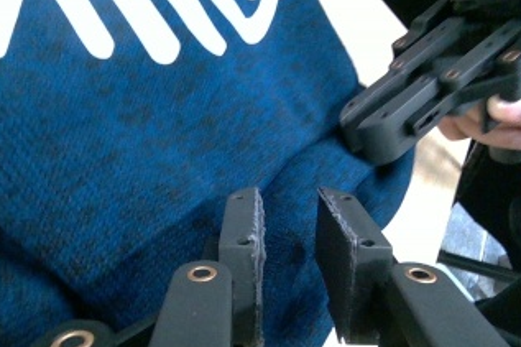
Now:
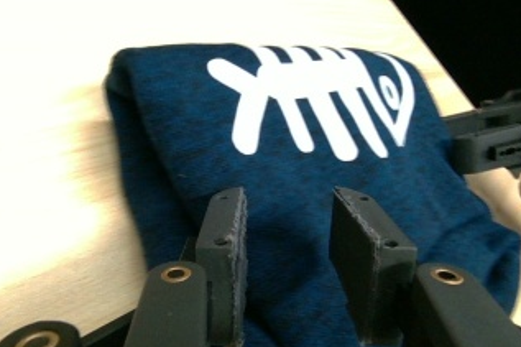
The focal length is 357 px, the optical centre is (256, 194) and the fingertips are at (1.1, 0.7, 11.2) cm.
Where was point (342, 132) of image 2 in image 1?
[159, 26]
